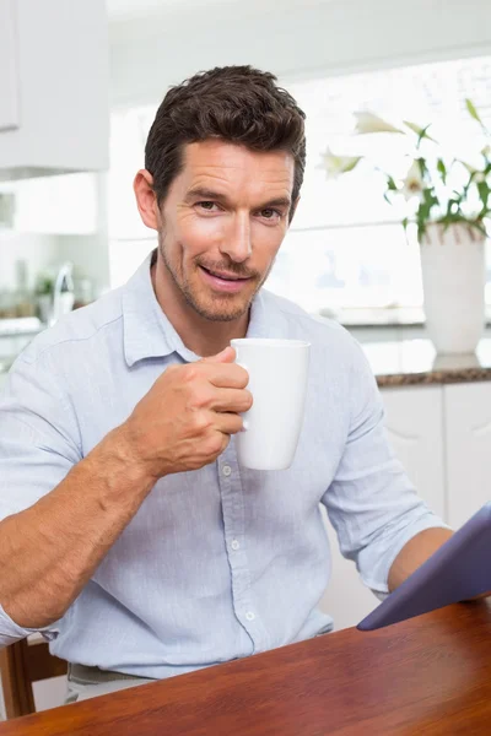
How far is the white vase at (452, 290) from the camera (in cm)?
252.5
